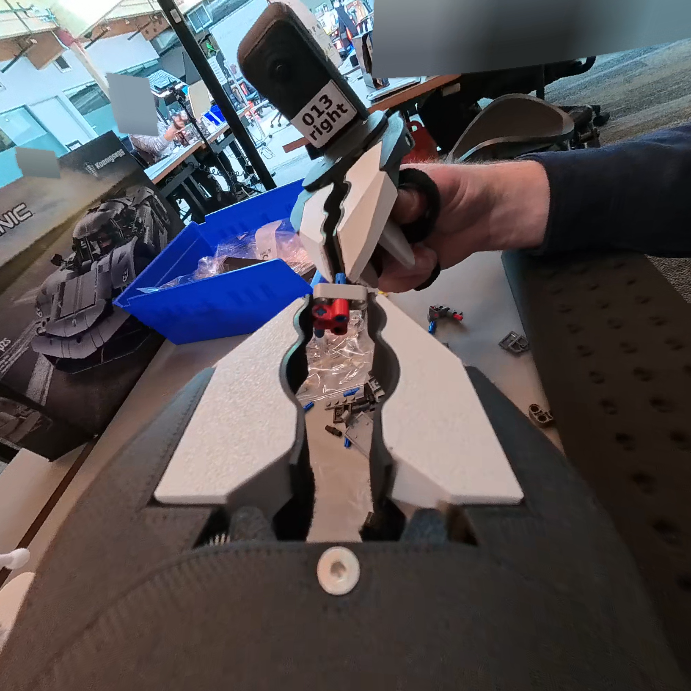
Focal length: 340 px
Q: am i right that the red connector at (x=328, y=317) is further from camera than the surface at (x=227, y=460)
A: Yes.
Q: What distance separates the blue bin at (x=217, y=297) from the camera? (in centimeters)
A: Estimated at 39.7 cm.
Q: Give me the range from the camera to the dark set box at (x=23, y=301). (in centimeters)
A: It's about 38.4 cm away.
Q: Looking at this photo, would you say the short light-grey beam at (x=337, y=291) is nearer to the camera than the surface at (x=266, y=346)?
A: No.
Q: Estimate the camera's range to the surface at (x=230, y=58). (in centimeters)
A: Roughly 437.4 cm from the viewpoint.
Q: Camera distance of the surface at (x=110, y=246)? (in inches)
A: Roughly 19.1 in from the viewpoint.
